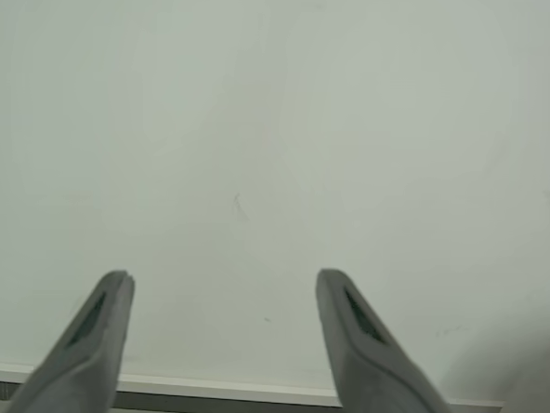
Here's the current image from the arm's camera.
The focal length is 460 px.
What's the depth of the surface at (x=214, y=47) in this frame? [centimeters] Approx. 51.9 cm
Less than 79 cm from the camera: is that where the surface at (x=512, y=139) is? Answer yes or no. Yes
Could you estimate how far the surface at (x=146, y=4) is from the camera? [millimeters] Approx. 490 mm
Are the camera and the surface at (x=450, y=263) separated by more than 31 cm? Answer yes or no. Yes
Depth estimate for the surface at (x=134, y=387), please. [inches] Approx. 26.1 in
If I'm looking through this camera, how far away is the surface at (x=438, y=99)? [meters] Approx. 0.588 m
